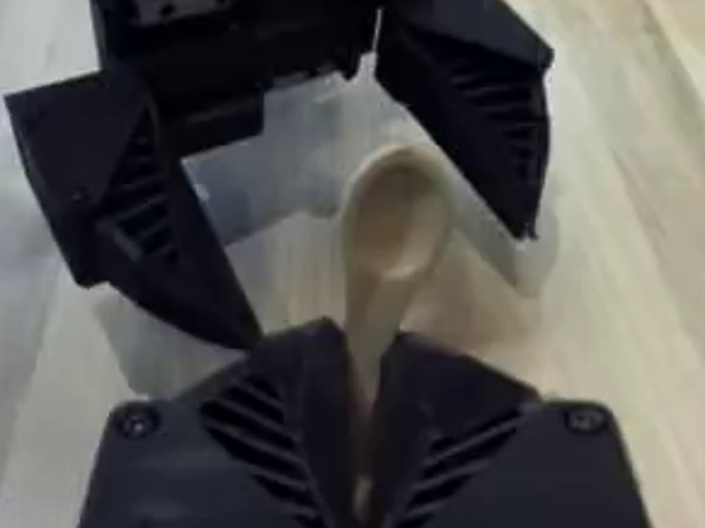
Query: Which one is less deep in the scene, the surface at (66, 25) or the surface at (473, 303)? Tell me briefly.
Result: The nearer one is the surface at (473, 303).
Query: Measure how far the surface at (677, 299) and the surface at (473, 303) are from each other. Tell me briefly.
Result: approx 6.9 cm
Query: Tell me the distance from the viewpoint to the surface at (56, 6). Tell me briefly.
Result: About 53.7 cm.
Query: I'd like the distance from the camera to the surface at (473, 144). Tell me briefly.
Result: It's about 30.5 cm away.
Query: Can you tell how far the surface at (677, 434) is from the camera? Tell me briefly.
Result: Its depth is about 26.7 cm.
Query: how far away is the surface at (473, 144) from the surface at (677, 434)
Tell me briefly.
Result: approx 11.5 cm
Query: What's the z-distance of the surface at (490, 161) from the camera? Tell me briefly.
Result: 30.1 cm.
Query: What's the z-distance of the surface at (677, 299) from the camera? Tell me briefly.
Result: The camera is 30.5 cm from the surface at (677, 299).
